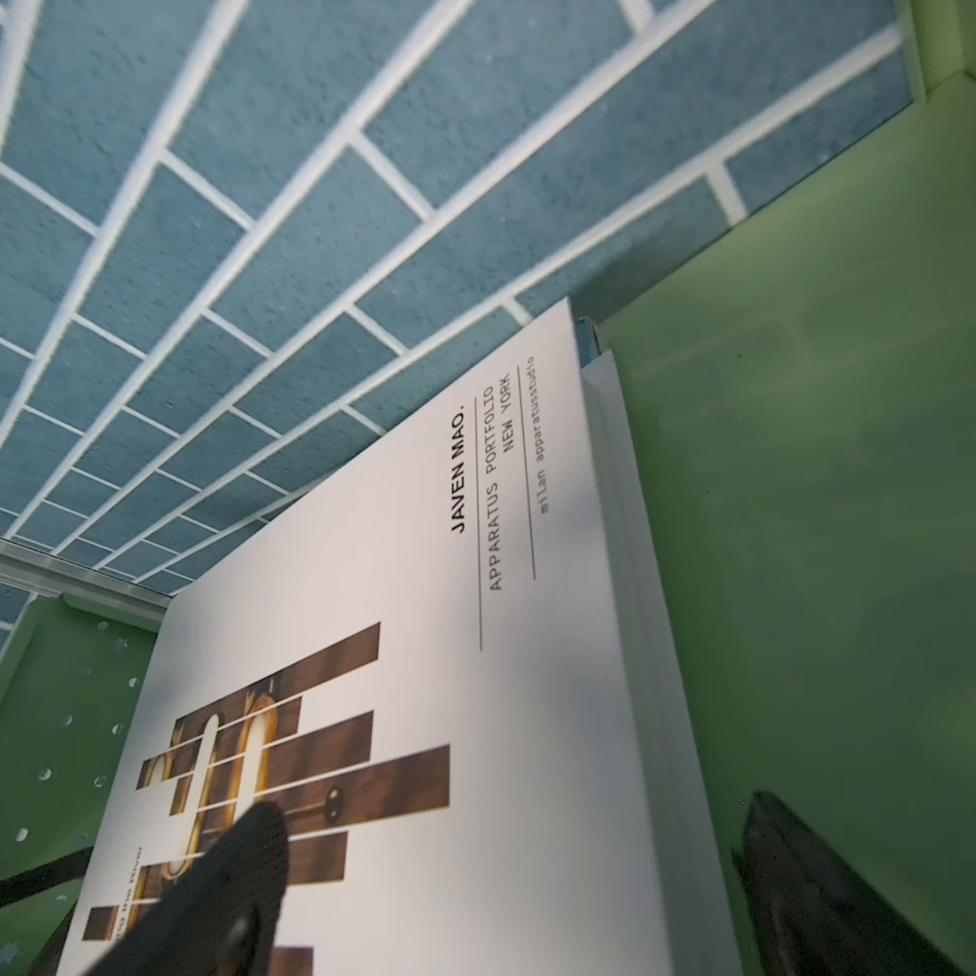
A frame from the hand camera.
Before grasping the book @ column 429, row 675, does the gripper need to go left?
yes

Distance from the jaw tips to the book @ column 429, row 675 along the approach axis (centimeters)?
~5.3 centimeters

